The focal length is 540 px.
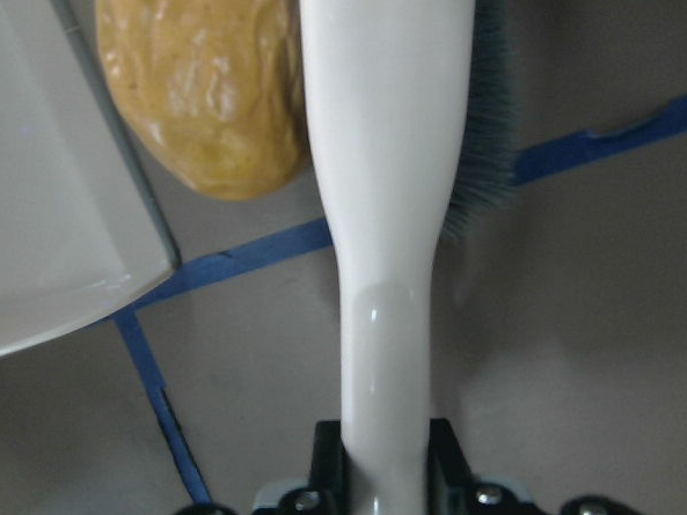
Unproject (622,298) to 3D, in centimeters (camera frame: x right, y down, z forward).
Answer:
(8.6, 1.2, 16.3)

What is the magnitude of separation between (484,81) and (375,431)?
0.342ft

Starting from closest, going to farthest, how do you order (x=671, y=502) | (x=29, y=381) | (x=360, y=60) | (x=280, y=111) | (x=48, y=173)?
(x=360, y=60), (x=280, y=111), (x=671, y=502), (x=48, y=173), (x=29, y=381)

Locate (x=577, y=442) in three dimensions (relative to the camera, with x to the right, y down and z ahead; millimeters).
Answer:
(78, 62, 177)

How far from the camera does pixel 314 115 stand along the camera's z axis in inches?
5.36

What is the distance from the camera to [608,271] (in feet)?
0.533

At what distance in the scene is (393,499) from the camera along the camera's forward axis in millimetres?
136

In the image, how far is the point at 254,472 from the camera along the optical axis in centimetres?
21.1

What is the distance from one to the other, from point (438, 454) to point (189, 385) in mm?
110

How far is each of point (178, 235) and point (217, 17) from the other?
3.14 inches

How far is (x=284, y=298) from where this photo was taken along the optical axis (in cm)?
18.9

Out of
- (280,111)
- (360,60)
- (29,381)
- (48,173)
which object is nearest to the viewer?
(360,60)

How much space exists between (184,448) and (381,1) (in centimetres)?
18.0

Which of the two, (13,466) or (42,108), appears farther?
(13,466)

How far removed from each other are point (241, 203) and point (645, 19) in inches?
5.20

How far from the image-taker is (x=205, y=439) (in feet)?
0.695

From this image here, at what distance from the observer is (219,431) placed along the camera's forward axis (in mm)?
210

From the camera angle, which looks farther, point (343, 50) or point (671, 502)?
point (671, 502)

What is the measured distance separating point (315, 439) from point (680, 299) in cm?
11.6

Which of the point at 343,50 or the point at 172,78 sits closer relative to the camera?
the point at 343,50

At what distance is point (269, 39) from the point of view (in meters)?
0.140

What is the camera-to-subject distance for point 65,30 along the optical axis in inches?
7.10

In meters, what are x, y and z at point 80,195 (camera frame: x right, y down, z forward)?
(-0.096, -0.023, 0.196)
